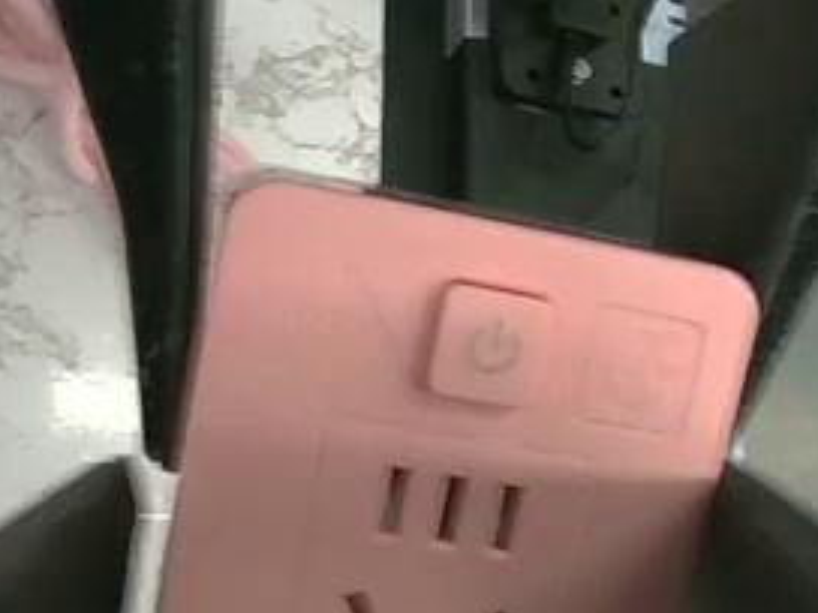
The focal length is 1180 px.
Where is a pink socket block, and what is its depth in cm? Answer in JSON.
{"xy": [458, 416], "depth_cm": 12.7}
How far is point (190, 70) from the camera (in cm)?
11.5
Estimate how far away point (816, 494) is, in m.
0.51
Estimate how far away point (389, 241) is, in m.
0.12
